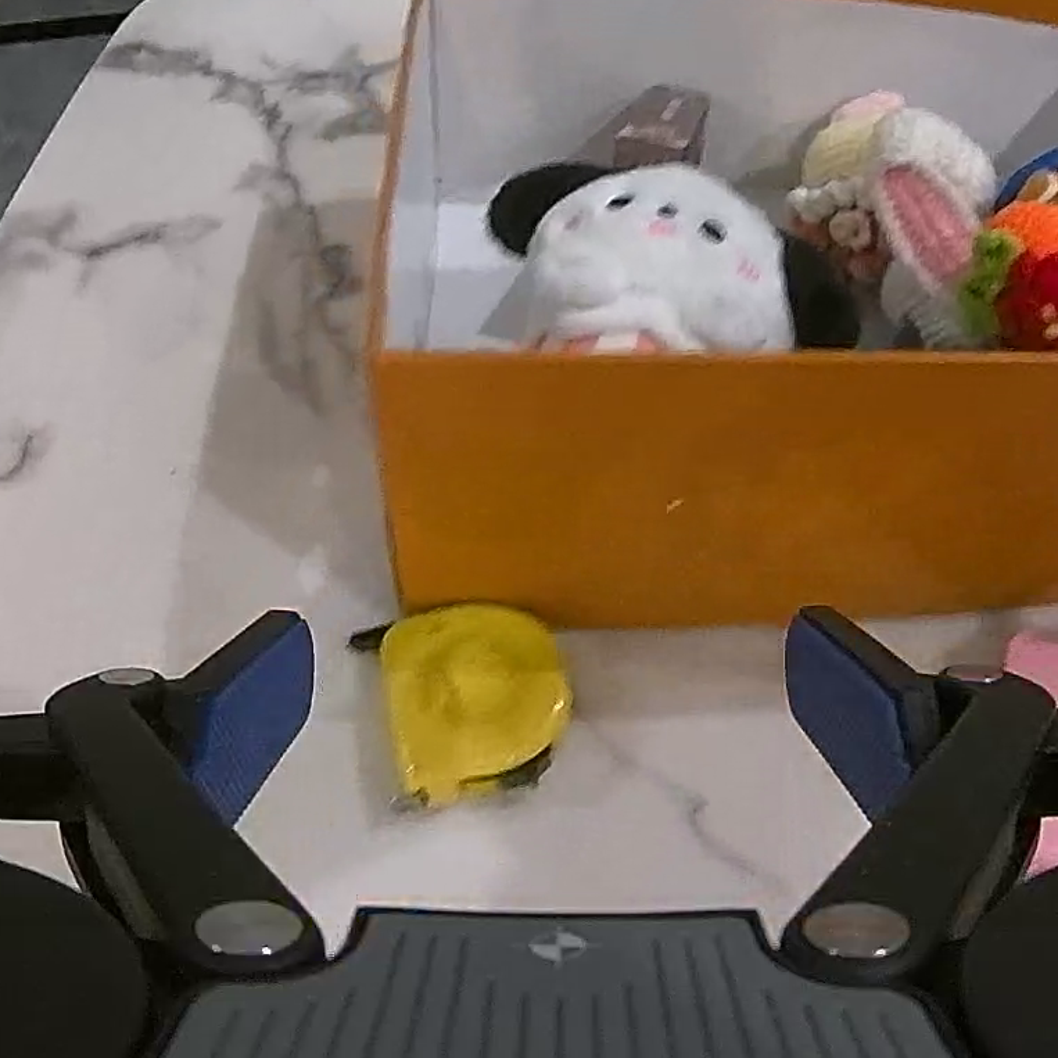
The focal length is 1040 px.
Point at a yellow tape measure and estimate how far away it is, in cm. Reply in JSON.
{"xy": [474, 695], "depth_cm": 25.0}
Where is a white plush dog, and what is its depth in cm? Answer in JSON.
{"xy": [655, 272], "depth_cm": 27.7}
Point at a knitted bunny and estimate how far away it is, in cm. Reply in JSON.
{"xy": [918, 189], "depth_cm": 31.4}
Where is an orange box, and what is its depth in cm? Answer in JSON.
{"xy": [835, 494], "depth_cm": 23.8}
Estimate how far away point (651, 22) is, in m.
0.354
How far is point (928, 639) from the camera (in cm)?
28.1
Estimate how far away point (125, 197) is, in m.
0.403
